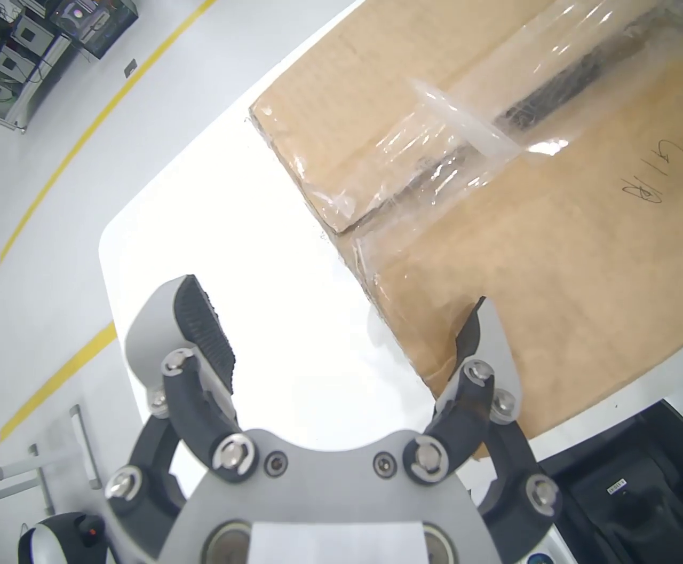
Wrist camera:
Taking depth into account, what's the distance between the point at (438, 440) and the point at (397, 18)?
21.1cm
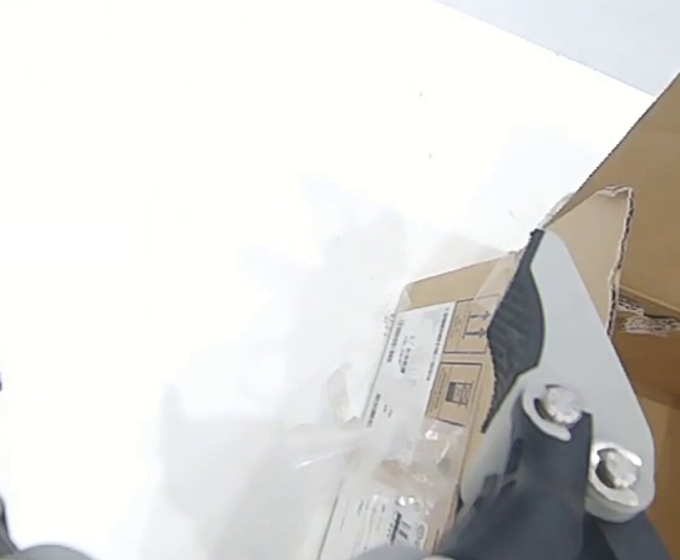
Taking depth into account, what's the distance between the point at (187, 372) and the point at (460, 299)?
19.5cm
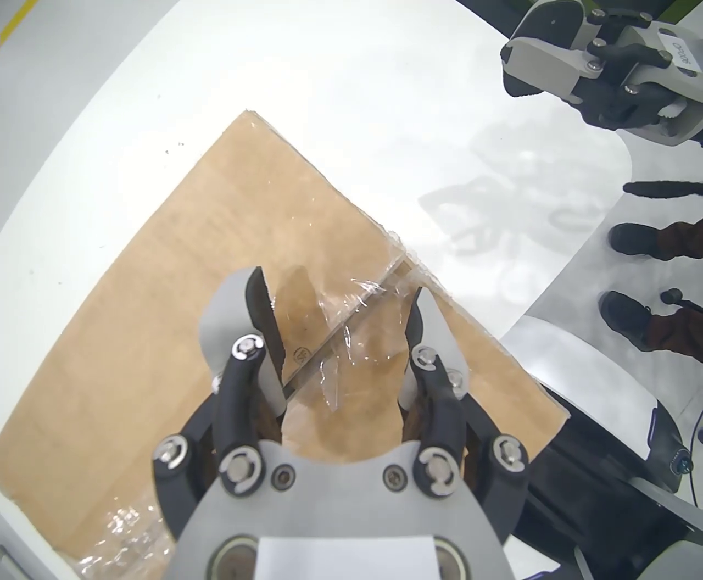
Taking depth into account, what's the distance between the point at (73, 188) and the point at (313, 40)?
36.5cm
